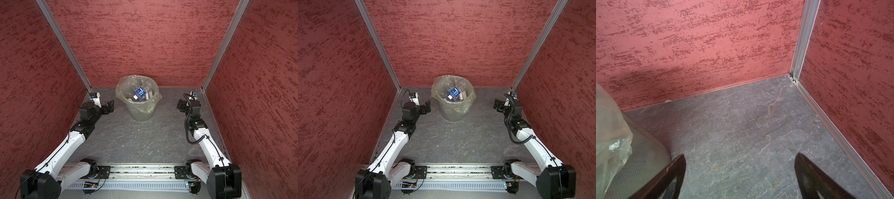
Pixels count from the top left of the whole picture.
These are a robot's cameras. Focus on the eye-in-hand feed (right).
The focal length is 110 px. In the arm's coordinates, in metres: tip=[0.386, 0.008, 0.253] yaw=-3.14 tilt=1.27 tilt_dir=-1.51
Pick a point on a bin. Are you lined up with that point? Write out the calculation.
Bin: pixel (647, 155)
Going straight down, the gripper lands at: (755, 197)
Offset right in the picture ≈ -0.235 m
Offset up in the picture ≈ 0.064 m
Picture right, in the arm's axes = (cos(yaw), sin(yaw)) = (cos(-3.14), sin(-3.14)) = (-1.000, -0.002)
Picture up, in the arm's axes = (-sin(yaw), cos(yaw)) = (0.002, -1.000)
Move = offset right × picture right + offset up × picture up = -0.235 × (-1.000, -0.002) + 0.064 × (0.002, -1.000) = (0.235, -0.064) m
New position = tip + move = (0.386, 0.008) + (0.235, -0.064) = (0.621, -0.056) m
Distance to move = √(0.235² + (-0.064)²) = 0.244 m
Lined up (within 0.02 m)? 0.244 ≥ 0.02, so no
